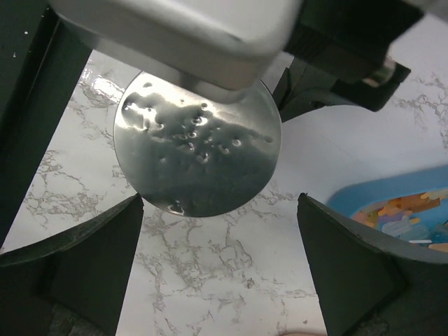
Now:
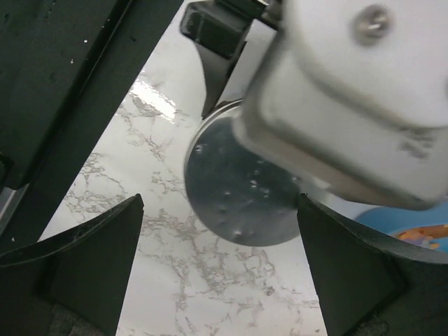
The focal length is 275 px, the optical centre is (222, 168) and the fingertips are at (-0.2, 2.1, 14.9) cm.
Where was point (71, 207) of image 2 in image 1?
[31, 210]
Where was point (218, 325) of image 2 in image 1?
[200, 324]
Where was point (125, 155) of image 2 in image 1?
[82, 150]
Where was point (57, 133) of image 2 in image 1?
[10, 133]
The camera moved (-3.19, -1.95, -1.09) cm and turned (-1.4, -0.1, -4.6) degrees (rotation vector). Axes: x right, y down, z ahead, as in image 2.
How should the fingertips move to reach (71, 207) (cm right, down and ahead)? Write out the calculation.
In image 1: (31, 210)
Lens distortion: small
Corrected for the turn = (31, 210) rotated by (1.4, 0.1, 4.6) degrees = (30, 188)
Shift in x = 30 − 71 = -41 px
Pixels from centre = 30 − 222 = -192 px
Depth = (focal length × move right − pixels from centre × move ahead) / shift = (275 × (-3.19) − (-192) × (-1.09)) / (-41) = (-877.25 − 209.28) / (-41) = -1086.53 / (-41) = 26.5 cm
Right of the camera ≈ -14.8 cm
Down from the camera ≈ 3.8 cm
From the fingertips = (right, down, depth) − fingertips = (-14.8, 3.8, 26.5) − (-0.2, 2.1, 14.9) = (-14.6, 1.7, 11.6) cm
Between the fingers? no
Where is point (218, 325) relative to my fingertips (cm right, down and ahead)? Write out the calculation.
In image 1: (200, 324)
Lens distortion: small
Corrected for the turn = (200, 324) rotated by (1.4, 0.1, 4.6) degrees = (189, 313)
Shift in x = 189 − 218 = -29 px
Pixels from centre = 189 − 222 = -33 px
Depth = (focal length × move right − pixels from centre × move ahead) / shift = (275 × (-3.19) − (-33) × (-1.09)) / (-29) = (-877.25 − 35.97) / (-29) = -913.22 / (-29) = 31.5 cm
Right of the camera = (x − centre x) × depth / focal length = (218 − 222) × 31.5 / 275 = -0.5 cm
Down from the camera = (y − centre y) × depth / focal length = (325 − 168) × 31.5 / 275 = 18.0 cm
From the fingertips = (right, down, depth) − fingertips = (-0.5, 18.0, 31.5) − (-0.2, 2.1, 14.9) = (-0.3, 15.9, 16.6) cm
Between the fingers? no
